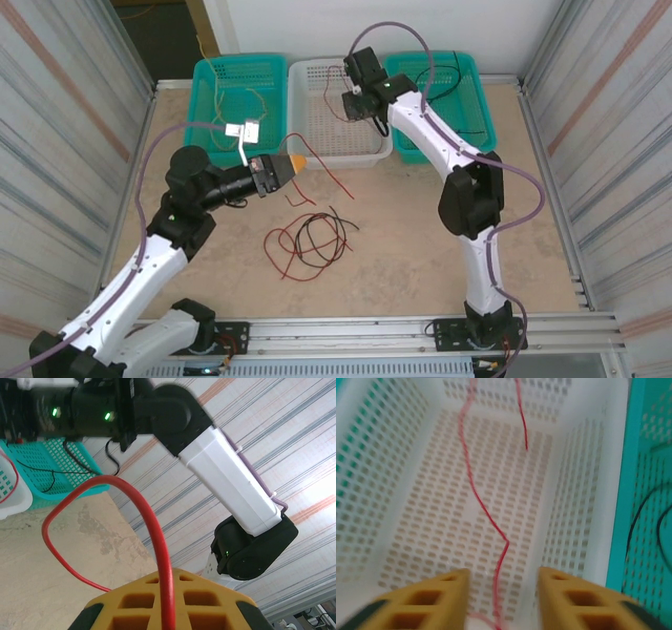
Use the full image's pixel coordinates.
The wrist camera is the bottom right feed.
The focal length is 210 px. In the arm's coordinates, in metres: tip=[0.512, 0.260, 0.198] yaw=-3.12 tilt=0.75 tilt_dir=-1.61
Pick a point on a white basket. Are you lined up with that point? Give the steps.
White basket: at (588, 483)
Spot straight below the gripper: (497, 567)
Gap right in the picture ≈ 0.089 m
Gap up in the picture ≈ 0.084 m
Picture right, in the arm's axes = (cos(yaw), sin(yaw)) = (cos(-3.12), sin(-3.12)) = (-1.000, -0.022)
Picture up, in the arm's axes = (-sin(yaw), cos(yaw)) = (0.022, -1.000)
Move = gap right × picture right + gap up × picture up = 0.089 × (-1.000, -0.022) + 0.084 × (0.022, -1.000) = (-0.087, -0.086) m
Goal = tip + move = (0.512, 0.260) + (-0.087, -0.086) = (0.425, 0.174) m
Length of the move = √((-0.087)² + (-0.086)²) = 0.122 m
Lined up (within 0.02 m)? 0.122 ≥ 0.02, so no
